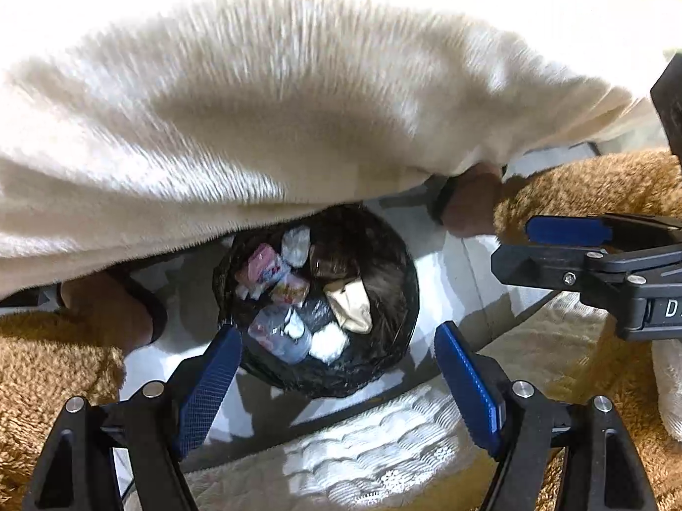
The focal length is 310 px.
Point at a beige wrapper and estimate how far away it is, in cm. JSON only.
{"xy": [350, 306], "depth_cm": 45.3}
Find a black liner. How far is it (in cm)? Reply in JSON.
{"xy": [377, 350], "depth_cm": 39.2}
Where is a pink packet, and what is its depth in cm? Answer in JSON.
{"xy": [263, 266], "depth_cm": 41.8}
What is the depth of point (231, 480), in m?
0.26
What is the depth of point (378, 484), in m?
0.22
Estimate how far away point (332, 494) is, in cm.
21.6
